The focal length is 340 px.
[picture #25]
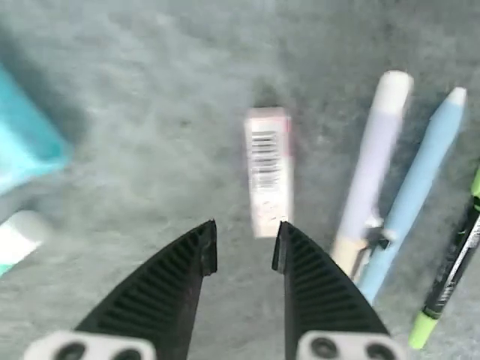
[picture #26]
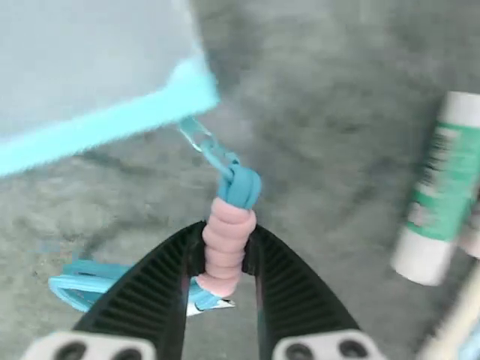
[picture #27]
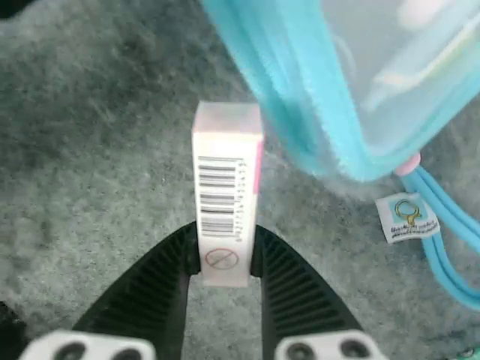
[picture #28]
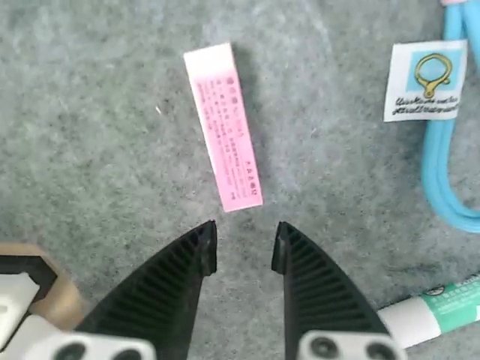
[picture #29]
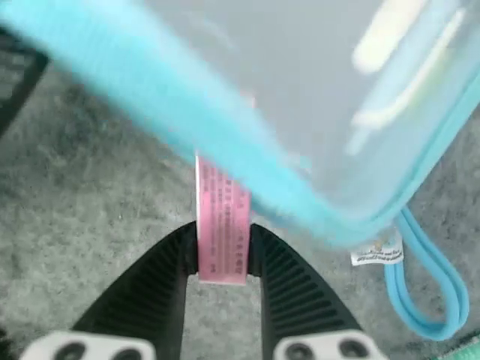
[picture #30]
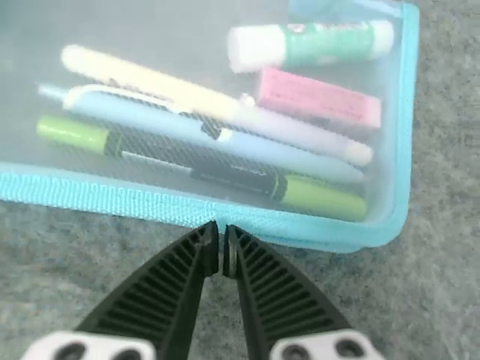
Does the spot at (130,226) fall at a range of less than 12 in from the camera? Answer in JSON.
{"value": true}

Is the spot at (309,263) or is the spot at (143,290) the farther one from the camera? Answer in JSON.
{"value": "spot at (309,263)"}

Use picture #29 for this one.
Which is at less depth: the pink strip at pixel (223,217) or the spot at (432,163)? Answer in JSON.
{"value": "pink strip at pixel (223,217)"}

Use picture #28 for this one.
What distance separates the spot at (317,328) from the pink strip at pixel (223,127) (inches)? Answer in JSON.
{"value_in": 3}

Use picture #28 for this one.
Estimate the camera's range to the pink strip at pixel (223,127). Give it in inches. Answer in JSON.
{"value_in": 5}

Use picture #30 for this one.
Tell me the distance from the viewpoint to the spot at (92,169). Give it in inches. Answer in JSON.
{"value_in": 5}

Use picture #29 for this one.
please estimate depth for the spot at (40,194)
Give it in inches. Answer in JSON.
{"value_in": 7}

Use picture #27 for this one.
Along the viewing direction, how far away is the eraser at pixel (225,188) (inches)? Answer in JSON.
{"value_in": 4}

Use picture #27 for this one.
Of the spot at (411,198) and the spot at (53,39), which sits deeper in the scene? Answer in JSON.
{"value": "spot at (411,198)"}

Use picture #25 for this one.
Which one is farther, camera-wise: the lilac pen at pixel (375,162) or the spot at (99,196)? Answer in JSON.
{"value": "spot at (99,196)"}

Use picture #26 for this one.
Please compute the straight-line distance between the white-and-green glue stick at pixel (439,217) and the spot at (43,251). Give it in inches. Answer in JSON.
{"value_in": 7}

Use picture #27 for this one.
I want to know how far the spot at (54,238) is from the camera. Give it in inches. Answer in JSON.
{"value_in": 7}

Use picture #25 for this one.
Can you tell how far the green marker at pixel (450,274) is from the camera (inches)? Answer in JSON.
{"value_in": 7}

